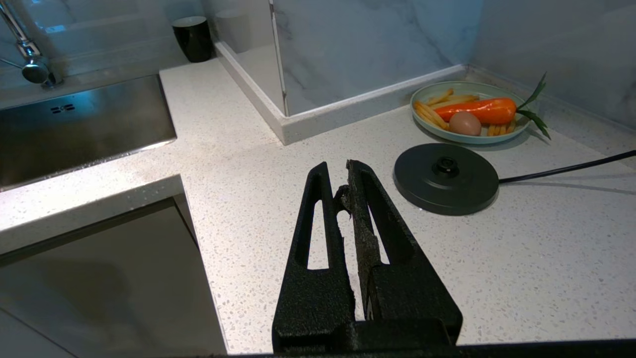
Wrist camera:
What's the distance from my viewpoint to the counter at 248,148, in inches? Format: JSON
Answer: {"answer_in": 21.1}
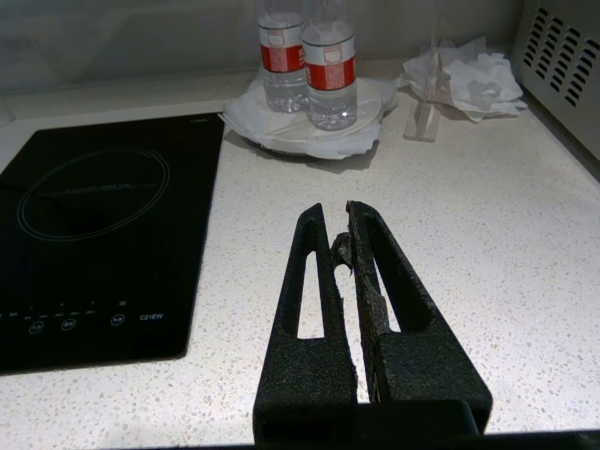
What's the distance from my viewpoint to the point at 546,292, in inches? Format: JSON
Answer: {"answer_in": 13.9}
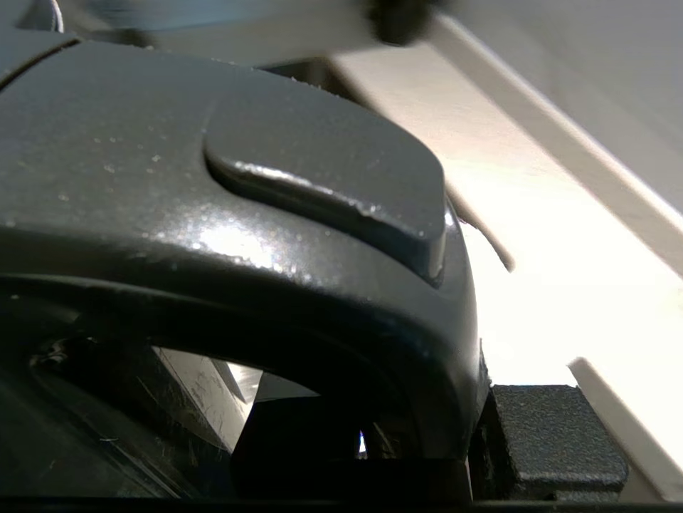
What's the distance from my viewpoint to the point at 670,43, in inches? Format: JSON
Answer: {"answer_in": 20.6}
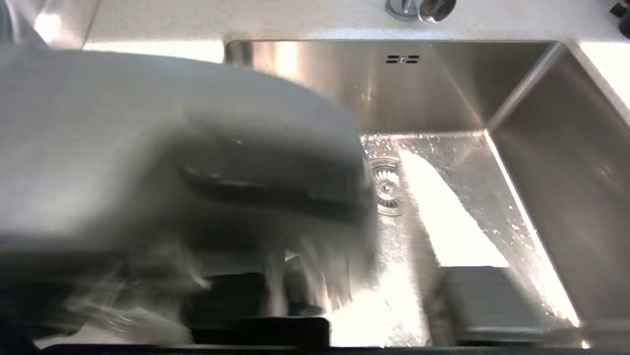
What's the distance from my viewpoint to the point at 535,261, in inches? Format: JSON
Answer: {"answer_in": 19.4}
